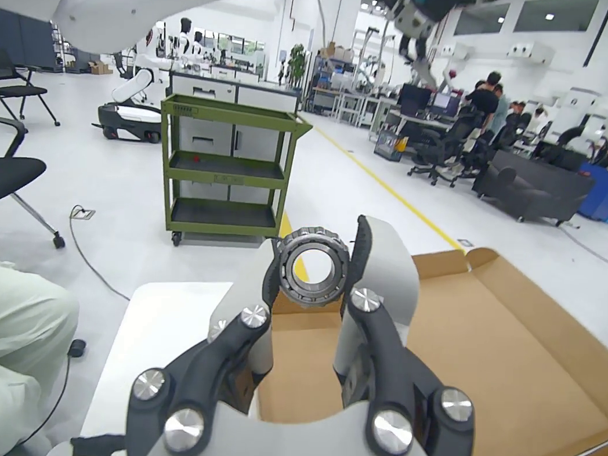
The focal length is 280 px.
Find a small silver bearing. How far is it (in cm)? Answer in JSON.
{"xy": [311, 295], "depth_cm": 12.6}
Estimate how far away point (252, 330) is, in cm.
8.4
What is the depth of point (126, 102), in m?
3.116
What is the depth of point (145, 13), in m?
0.311
